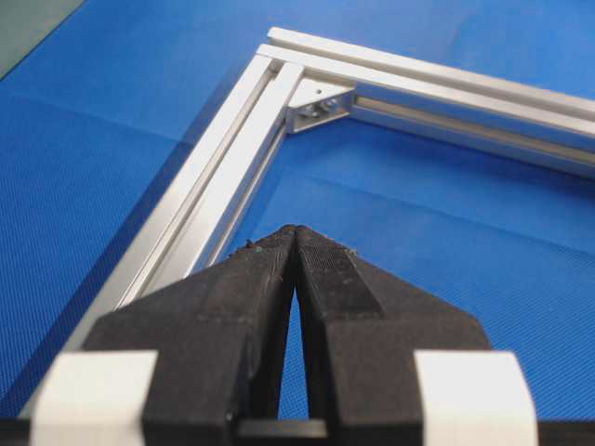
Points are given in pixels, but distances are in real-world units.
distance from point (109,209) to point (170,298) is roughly 0.195 m
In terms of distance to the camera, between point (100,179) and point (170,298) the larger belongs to point (100,179).
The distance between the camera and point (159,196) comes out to 0.278 m.
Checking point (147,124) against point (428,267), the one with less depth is point (428,267).
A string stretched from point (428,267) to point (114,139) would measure 0.167 m.
